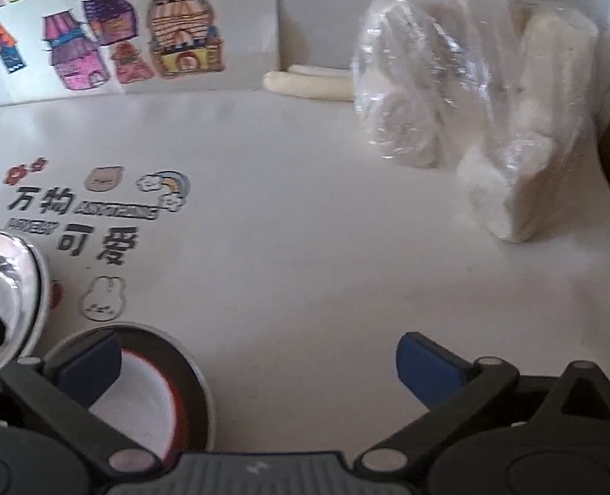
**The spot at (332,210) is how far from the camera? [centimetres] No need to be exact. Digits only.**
35

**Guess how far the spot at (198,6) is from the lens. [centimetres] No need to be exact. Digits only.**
37

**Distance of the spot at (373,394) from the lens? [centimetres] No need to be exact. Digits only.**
26

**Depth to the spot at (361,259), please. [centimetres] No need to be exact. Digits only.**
32

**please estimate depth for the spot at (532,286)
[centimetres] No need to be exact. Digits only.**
29

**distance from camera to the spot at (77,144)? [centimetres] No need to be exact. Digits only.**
41

